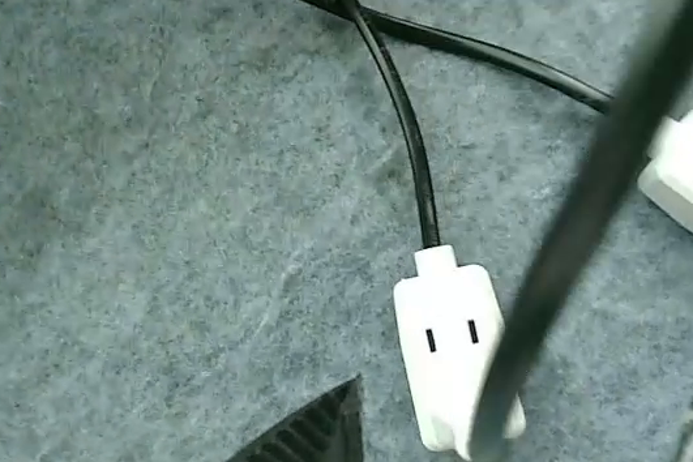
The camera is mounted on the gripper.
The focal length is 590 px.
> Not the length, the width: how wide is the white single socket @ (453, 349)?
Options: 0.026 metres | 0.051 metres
0.026 metres
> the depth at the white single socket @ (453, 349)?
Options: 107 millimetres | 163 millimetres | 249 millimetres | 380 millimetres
163 millimetres
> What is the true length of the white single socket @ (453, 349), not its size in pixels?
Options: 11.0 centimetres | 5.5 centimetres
5.5 centimetres
